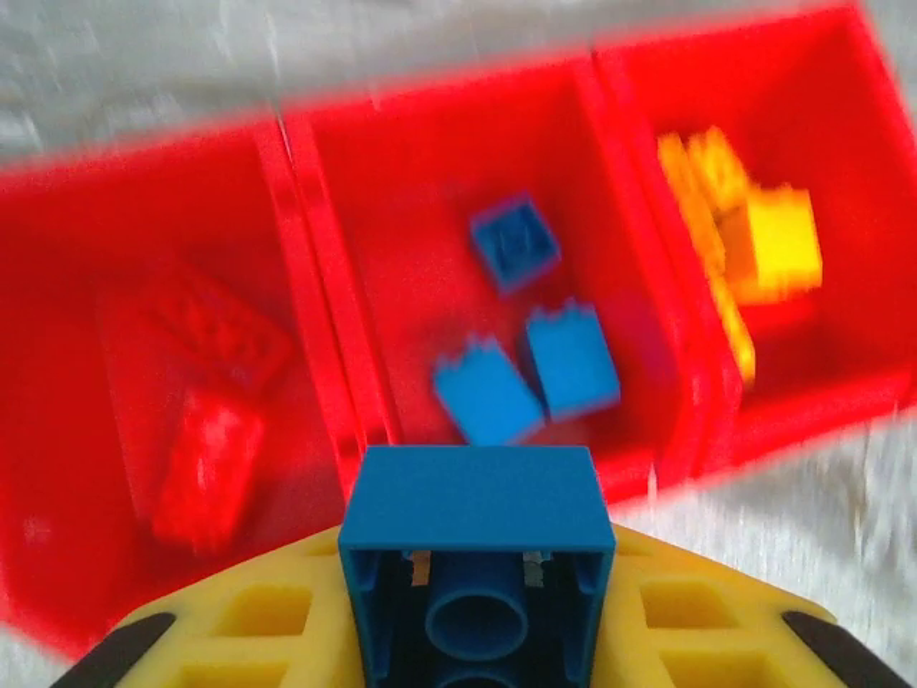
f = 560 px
Which direction on screen, down or up, brings the blue lego located at (489, 515) to the blue block located at (517, 247)? Up.
Would carrying the blue lego located at (489, 515) to the orange-yellow square brick located at (768, 235) move it farther from the camera or closer to the camera? Farther.
To place the blue lego located at (489, 515) at the orange-yellow square brick located at (768, 235), would a person move it down or up in the picture? Up.
Is the blue block located at (517, 247) too wide for the fingers, given they open to 0.55 inches? True or false? True.
Would getting the blue block located at (517, 247) to the blue lego located at (489, 515) involve moving it closer to the camera or farther from the camera? Closer.
Along the horizontal axis of the image, is the orange-yellow square brick located at (768, 235) left or right of the blue lego located at (489, 515)? Right.
To reach the orange-yellow square brick located at (768, 235), which way would the blue block located at (517, 247) need to slide across the image, right or left? Right.
